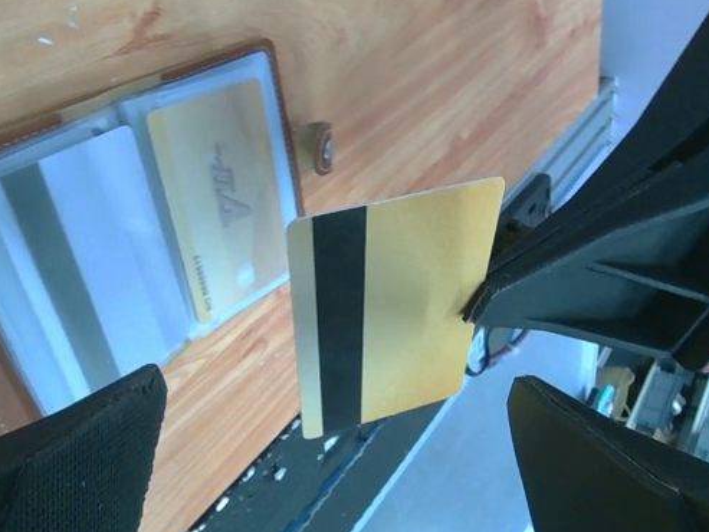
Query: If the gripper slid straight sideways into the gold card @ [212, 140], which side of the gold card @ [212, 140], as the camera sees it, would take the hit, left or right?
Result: right
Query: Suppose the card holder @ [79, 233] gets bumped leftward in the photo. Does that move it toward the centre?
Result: no
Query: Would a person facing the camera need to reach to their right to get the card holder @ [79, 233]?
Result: yes
